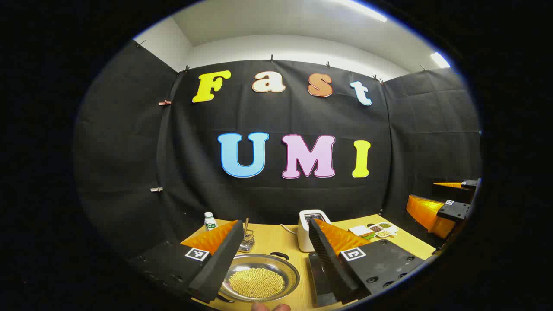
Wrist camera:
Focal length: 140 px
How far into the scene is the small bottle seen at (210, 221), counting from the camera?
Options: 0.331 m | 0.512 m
0.512 m
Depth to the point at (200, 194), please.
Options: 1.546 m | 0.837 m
0.837 m
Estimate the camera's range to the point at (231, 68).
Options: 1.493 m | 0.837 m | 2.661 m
0.837 m
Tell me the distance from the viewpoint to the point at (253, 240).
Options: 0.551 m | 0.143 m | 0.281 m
0.551 m
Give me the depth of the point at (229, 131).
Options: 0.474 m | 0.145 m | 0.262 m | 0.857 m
0.857 m
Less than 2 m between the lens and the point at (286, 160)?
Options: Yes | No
Yes
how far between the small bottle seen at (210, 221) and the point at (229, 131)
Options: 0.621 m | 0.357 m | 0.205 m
0.621 m
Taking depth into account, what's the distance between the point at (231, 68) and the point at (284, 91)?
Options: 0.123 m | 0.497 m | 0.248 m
0.497 m
